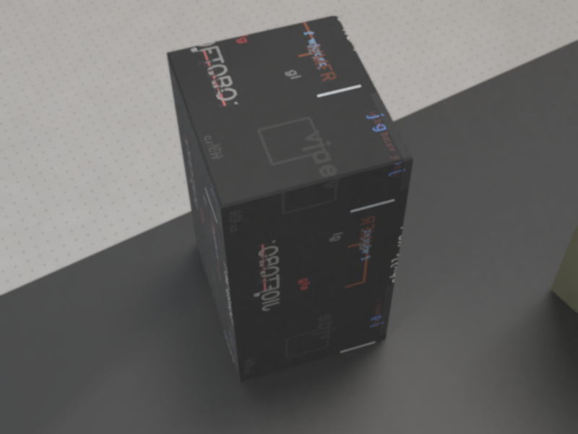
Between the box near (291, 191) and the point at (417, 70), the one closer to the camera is the box near (291, 191).
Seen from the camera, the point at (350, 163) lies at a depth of 11.9in.
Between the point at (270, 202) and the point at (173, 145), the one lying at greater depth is the point at (173, 145).
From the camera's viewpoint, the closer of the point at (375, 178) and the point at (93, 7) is the point at (375, 178).
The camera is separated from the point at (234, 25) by 74.6in.
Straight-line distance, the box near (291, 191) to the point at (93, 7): 68.6in.
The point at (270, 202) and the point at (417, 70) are 61.4in apart.
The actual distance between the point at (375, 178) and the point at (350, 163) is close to 0.4in.
